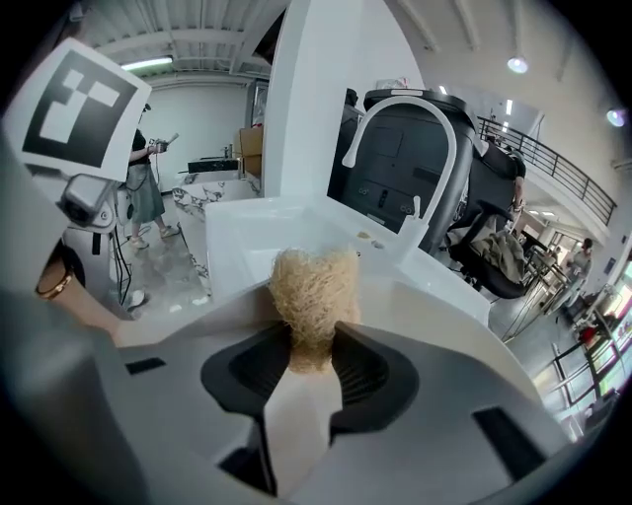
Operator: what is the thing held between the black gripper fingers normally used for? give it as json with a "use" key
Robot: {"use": "scrubbing and cleaning surfaces or dishes"}
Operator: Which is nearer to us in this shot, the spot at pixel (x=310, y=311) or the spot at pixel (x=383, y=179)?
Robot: the spot at pixel (x=310, y=311)
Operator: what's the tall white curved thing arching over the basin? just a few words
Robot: a white faucet
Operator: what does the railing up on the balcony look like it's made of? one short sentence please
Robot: it looks like it's made of dark metal.
